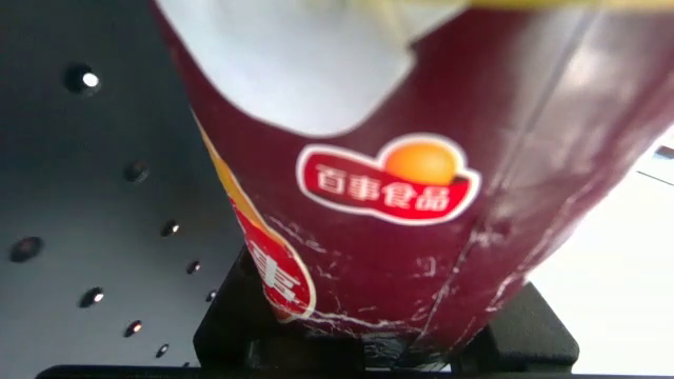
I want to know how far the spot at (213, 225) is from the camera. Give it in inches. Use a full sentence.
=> In this image, the depth of the spot at (213, 225) is roughly 4.8 inches.
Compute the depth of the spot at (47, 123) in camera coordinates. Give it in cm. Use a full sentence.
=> The z-distance from the camera to the spot at (47, 123) is 7.0 centimeters.
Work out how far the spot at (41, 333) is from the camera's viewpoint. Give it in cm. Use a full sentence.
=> The range from the camera to the spot at (41, 333) is 8.2 centimeters.
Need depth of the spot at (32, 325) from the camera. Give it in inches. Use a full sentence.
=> From the lens, the spot at (32, 325) is about 3.1 inches away.
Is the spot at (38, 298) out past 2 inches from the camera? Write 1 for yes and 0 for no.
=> 1
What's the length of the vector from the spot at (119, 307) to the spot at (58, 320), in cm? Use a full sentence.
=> A string stretched from the spot at (119, 307) to the spot at (58, 320) would measure 1.8 centimeters.
